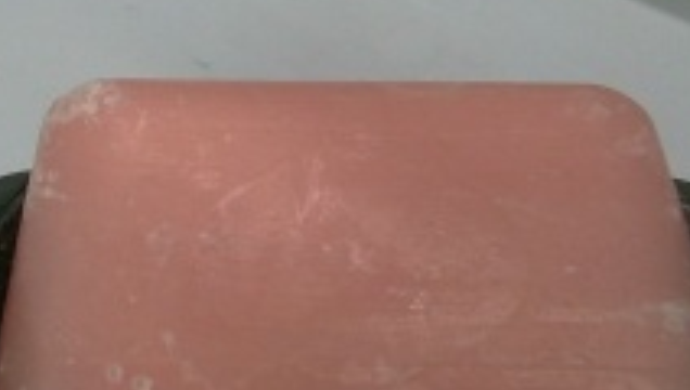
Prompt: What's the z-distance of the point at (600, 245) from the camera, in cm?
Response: 7.7 centimetres.

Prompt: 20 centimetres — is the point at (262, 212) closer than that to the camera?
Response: Yes.

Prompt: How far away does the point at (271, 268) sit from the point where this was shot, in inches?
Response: 2.8 inches.

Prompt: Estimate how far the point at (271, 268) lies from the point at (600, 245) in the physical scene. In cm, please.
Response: 3.4 centimetres.

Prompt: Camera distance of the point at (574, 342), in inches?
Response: 2.8 inches.

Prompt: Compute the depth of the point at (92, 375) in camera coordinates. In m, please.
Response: 0.066 metres.

